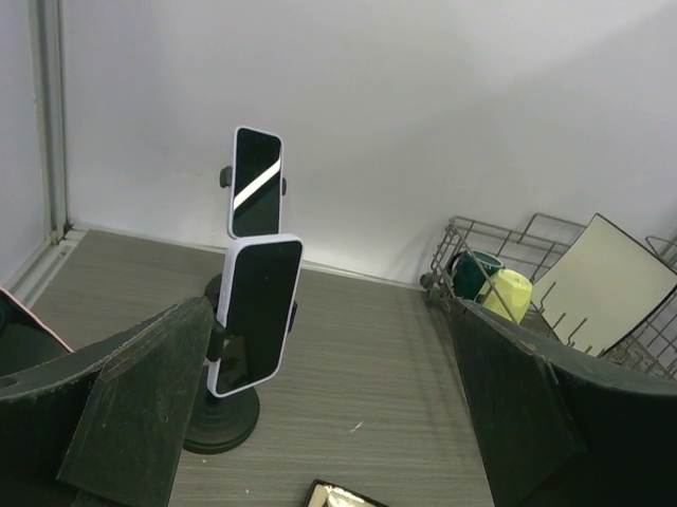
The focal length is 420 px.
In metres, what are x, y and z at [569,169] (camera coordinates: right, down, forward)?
(0.432, -0.162, 0.772)

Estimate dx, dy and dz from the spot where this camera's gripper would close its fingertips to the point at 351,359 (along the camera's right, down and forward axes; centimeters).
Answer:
(2.2, 13.8, 47.5)

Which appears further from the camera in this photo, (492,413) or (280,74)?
(280,74)

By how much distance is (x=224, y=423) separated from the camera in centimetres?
45.8

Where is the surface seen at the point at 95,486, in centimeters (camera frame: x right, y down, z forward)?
(-4.6, 4.3, 7.7)

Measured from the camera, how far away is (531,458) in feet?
0.30

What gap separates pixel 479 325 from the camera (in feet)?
0.40

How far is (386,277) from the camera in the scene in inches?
34.19

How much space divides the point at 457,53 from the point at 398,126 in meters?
0.14

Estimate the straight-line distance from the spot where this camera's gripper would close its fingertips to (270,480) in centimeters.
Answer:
37.1

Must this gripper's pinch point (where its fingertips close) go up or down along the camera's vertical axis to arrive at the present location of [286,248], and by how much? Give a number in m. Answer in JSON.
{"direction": "up", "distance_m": 0.024}

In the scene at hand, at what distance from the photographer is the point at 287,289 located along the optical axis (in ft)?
1.21

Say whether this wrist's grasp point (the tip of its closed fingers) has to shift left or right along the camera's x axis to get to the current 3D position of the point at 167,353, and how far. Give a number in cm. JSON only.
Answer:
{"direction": "left", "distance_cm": 4.2}

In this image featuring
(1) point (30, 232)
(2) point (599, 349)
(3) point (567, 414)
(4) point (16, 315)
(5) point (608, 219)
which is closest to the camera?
(3) point (567, 414)

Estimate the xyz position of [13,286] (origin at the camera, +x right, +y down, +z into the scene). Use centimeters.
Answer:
(-45.8, 4.3, 57.6)

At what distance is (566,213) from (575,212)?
0.02 m

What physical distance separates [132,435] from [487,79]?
28.12 inches

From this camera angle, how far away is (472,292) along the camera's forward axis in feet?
2.38

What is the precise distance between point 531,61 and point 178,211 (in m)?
0.64

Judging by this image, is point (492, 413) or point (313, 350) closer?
point (492, 413)

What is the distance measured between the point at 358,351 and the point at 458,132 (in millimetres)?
404

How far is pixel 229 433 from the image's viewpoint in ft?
1.48

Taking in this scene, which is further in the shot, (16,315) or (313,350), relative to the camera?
(313,350)

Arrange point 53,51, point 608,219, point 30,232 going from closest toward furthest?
point 53,51 → point 30,232 → point 608,219

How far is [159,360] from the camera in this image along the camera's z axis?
0.10 metres

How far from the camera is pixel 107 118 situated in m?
0.63

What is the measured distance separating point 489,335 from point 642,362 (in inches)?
38.87
